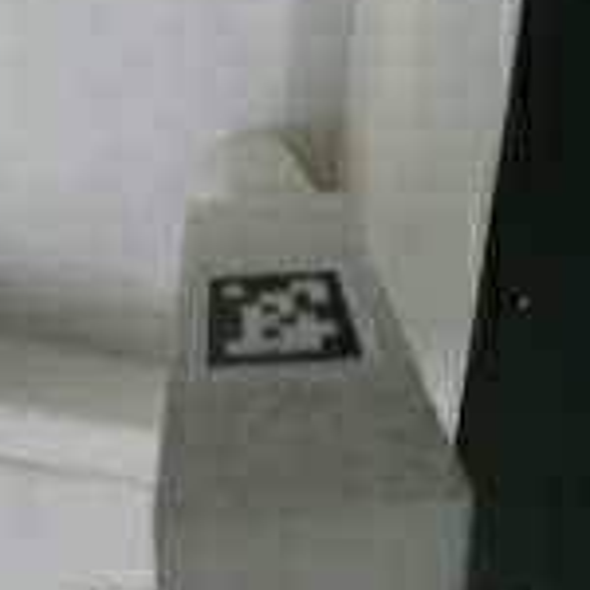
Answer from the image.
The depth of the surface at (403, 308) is 5 inches.
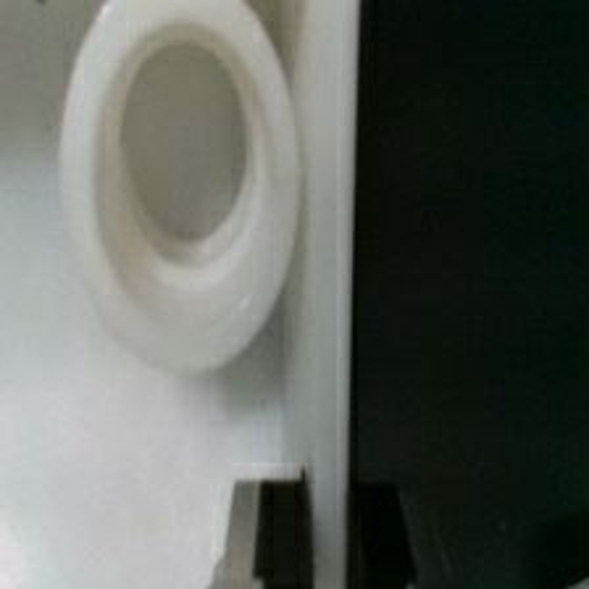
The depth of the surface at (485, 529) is 5 inches.
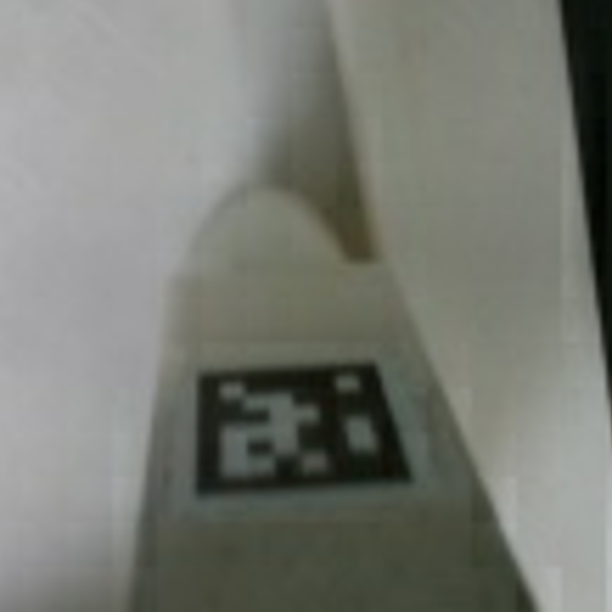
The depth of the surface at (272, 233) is 6 inches.
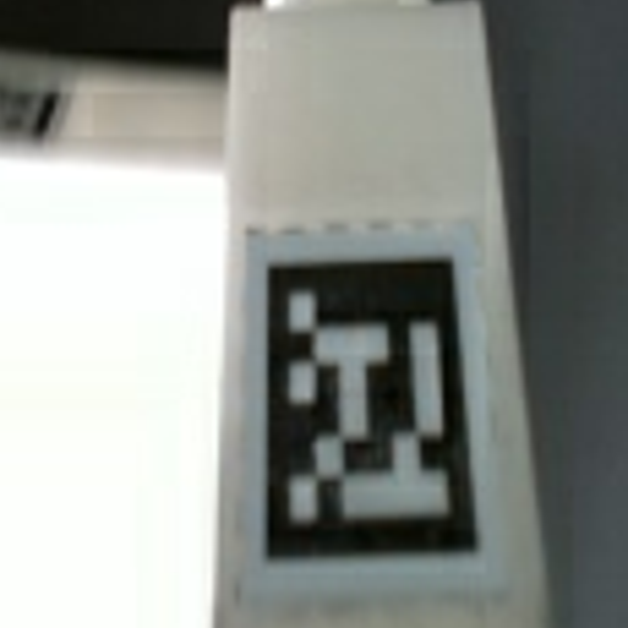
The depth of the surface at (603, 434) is 8 inches.
